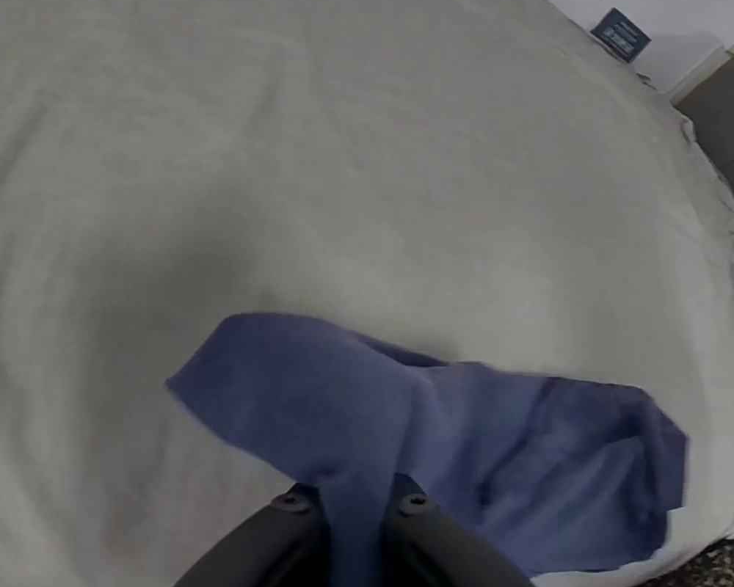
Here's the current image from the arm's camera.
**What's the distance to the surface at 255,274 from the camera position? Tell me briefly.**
Close to 248 mm.

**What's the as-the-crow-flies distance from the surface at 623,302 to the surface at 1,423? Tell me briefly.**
~546 mm

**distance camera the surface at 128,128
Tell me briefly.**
Roughly 245 mm from the viewpoint.

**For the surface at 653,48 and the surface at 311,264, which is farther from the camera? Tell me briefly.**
I'd go with the surface at 653,48.

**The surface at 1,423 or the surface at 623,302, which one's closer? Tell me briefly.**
Closer: the surface at 1,423

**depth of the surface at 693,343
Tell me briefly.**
Around 466 mm.

